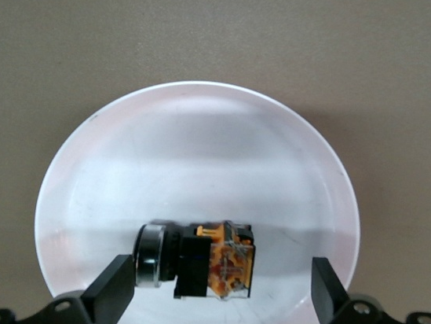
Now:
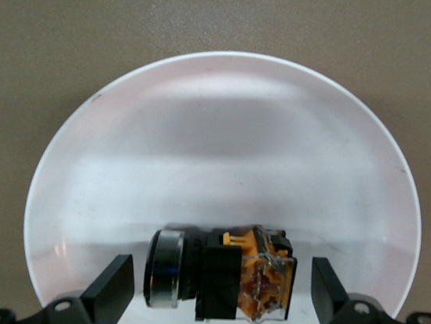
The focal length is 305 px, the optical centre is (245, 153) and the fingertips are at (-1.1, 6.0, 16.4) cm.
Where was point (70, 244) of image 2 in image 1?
[71, 238]
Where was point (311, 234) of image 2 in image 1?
[272, 228]
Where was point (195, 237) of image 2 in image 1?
[174, 230]
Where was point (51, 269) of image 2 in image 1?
[56, 259]
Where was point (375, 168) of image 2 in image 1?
[322, 172]
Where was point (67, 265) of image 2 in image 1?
[69, 256]
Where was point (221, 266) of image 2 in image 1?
[194, 252]
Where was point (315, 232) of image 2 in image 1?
[276, 226]
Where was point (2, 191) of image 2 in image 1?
[16, 194]
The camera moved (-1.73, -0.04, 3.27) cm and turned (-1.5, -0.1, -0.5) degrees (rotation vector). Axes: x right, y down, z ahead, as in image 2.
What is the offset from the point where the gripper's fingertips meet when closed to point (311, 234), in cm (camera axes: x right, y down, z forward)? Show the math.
Same point in image 1: (272, 228)
Lens distortion: small
Corrected for the turn = (272, 228) rotated by (1.5, 0.1, 0.5) degrees = (272, 220)
Parallax in x = 272 − 311 = -39 px
Pixels from centre = 272 − 245 = 27 px
Depth = (focal length × move right − pixels from centre × move ahead) / parallax = (305 × (-1.73) − 27 × 3.27) / (-39) = (-527.65 − 88.29) / (-39) = -615.94 / (-39) = 15.8 cm
Right of the camera = (x − centre x) × depth / focal length = (311 − 245) × 15.8 / 305 = 3.4 cm
Down from the camera = (y − centre y) × depth / focal length = (234 − 153) × 15.8 / 305 = 4.2 cm
Offset = (right, down, depth) − fingertips = (3.4, 4.2, 15.8) − (-1.1, 6.0, 16.4) = (4.5, -1.8, -0.6) cm
Between the fingers? maybe
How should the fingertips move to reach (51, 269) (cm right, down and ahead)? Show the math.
Same point in image 1: (56, 259)
Lens distortion: small
Corrected for the turn = (56, 259) rotated by (1.5, 0.1, 0.5) degrees = (57, 248)
Parallax in y = 248 − 269 = -21 px
Pixels from centre = 248 − 153 = 95 px
Depth = (focal length × move down − pixels from centre × move ahead) / parallax = (305 × (-0.04) − 95 × 3.27) / (-21) = (-12.2 − 310.65) / (-21) = -322.85 / (-21) = 15.4 cm
Right of the camera = (x − centre x) × depth / focal length = (51 − 245) × 15.4 / 305 = -9.8 cm
Down from the camera = (y − centre y) × depth / focal length = (269 − 153) × 15.4 / 305 = 5.9 cm
Offset = (right, down, depth) − fingertips = (-9.8, 5.9, 15.4) − (-1.1, 6.0, 16.4) = (-8.7, -0.1, -1.0) cm
Between the fingers? no
